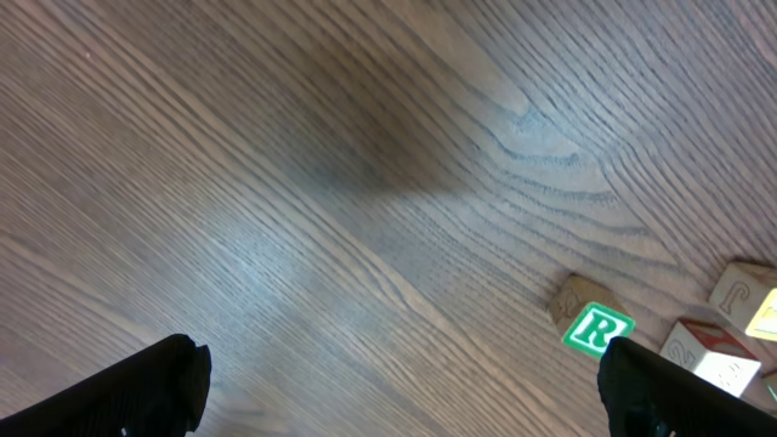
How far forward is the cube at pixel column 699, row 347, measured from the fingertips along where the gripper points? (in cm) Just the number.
9.5

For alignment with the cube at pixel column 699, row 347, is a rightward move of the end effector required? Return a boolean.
True

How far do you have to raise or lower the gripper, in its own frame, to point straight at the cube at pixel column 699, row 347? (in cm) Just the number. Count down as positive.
8.9

